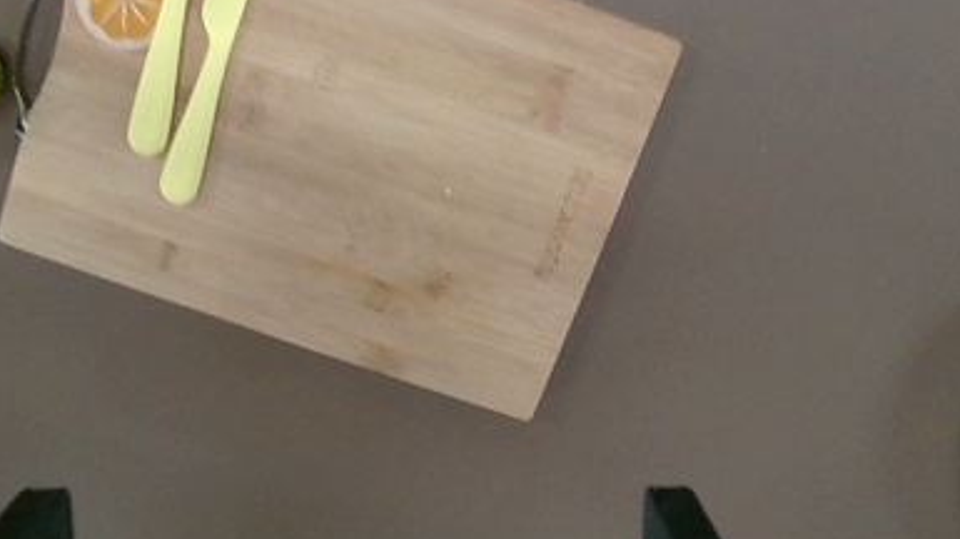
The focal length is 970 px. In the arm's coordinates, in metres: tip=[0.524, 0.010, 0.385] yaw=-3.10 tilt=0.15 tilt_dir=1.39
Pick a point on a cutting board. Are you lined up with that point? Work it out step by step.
Cutting board: pixel (432, 126)
Going straight down, the gripper lands at: (425, 97)
Offset right in the picture ≈ 0.004 m
Offset up in the picture ≈ -0.015 m
Picture right, in the arm's axes = (cos(yaw), sin(yaw)) = (cos(-3.10), sin(-3.10)) = (-0.999, -0.042)
Picture up, in the arm's axes = (-sin(yaw), cos(yaw)) = (0.042, -0.999)
Move = offset right * picture right + offset up * picture up = 0.004 * (-0.999, -0.042) + (-0.015) * (0.042, -0.999) = (-0.005, 0.015) m
Goal = tip + move = (0.524, 0.010) + (-0.005, 0.015) = (0.519, 0.025) m
Length of the move = sqrt((-0.005)^2 + 0.015^2) = 0.016 m
Lined up (within 0.02 m)? 0.016 < 0.02, so yes
